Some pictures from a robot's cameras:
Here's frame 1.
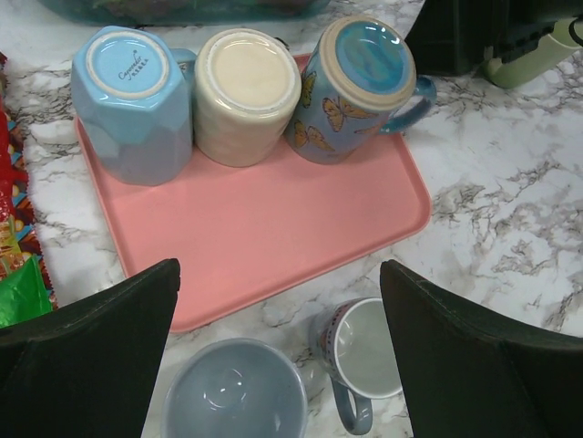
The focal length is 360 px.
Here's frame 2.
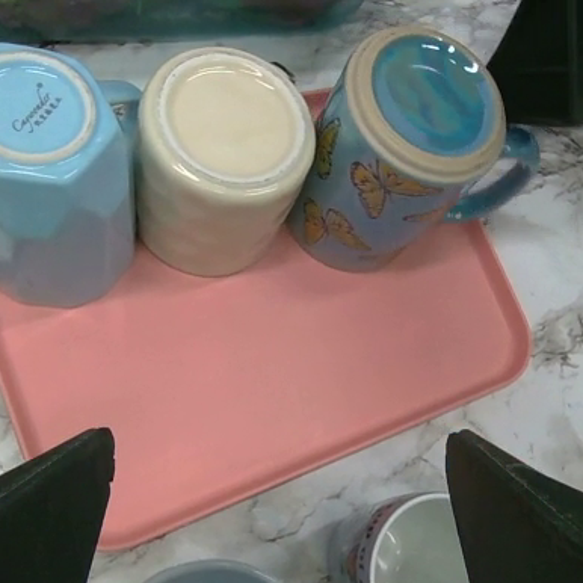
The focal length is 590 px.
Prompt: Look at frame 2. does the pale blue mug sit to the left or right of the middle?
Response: left

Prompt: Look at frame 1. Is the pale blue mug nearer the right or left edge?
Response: left

